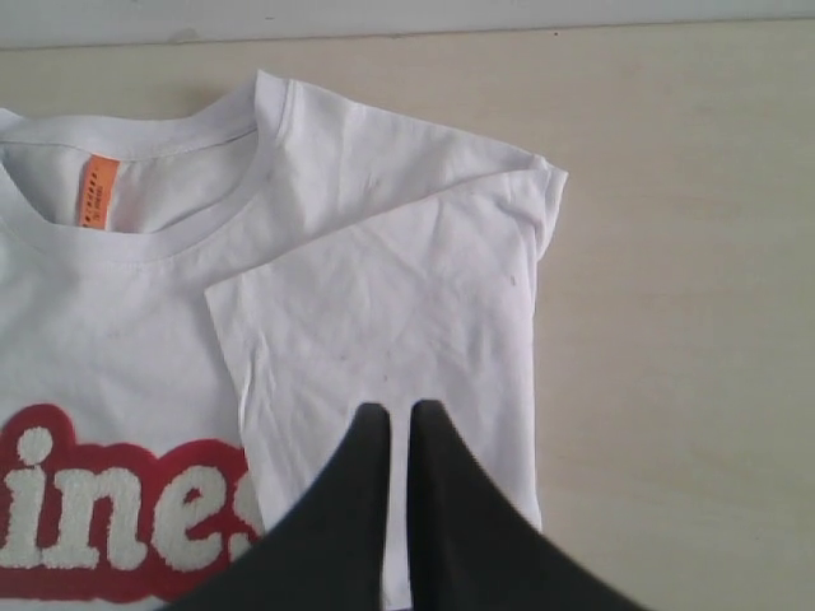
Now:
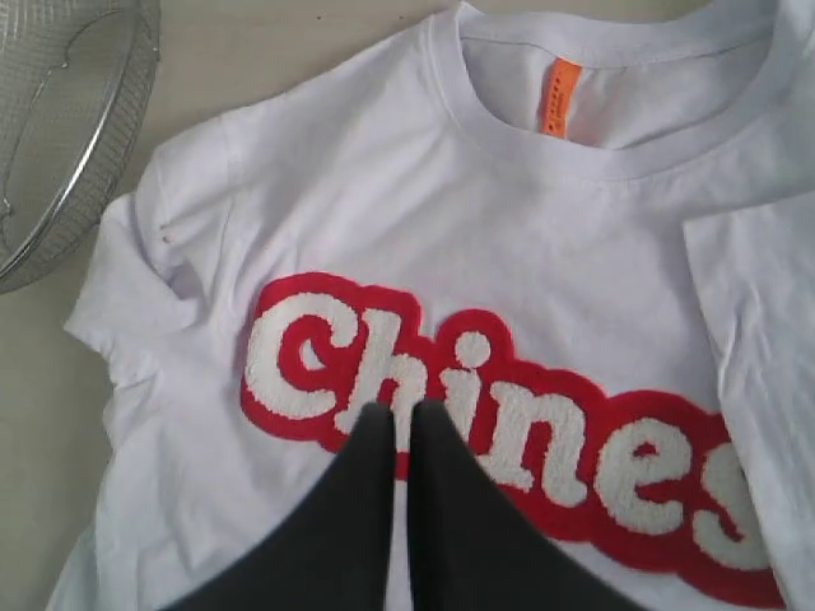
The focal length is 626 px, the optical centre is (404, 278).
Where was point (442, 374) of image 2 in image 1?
[7, 478]
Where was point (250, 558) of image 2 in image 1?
on the gripper
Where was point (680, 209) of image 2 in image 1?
[207, 277]
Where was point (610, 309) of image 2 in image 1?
[155, 377]
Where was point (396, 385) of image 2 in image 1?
out of view
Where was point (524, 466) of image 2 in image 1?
[90, 544]
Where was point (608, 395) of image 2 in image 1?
[157, 456]
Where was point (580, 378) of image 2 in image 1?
[133, 447]
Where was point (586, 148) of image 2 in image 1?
[122, 234]
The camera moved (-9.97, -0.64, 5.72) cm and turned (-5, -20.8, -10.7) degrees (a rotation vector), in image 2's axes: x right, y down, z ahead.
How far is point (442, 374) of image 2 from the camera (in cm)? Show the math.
Same point in image 1: (7, 478)
Lens distortion: small
With the camera's turn undone = (7, 478) rotated by (5, 20.8, 10.7) degrees = (259, 350)
Shift in x = 259 - 442 = -183 px
Pixels from centre = 259 - 404 = -145 px
Depth = (focal length * move right - pixels from centre * move ahead) / shift = (626 * (-9.97) - (-145) * 5.72) / (-183) = (-6241.22 - (-829.4)) / (-183) = -5411.82 / (-183) = 29.6 cm
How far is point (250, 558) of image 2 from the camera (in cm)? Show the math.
Same point in image 1: it moves with the camera, so can't triangulate
Depth ~ 6.8 cm
